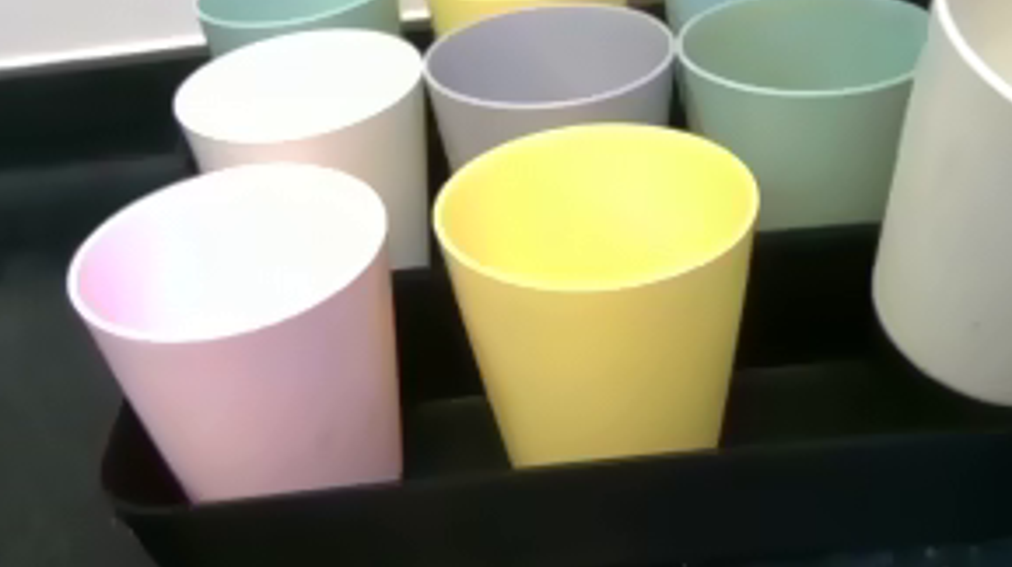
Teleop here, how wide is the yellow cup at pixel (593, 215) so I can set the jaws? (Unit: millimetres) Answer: It's about 63 millimetres across.
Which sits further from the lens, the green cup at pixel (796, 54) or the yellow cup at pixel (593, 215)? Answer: The green cup, I'd say.
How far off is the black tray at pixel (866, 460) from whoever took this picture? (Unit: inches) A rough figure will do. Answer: I'd say 10 inches.
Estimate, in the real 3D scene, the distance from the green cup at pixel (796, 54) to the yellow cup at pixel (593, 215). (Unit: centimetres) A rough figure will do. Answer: About 12 centimetres, straight-line.
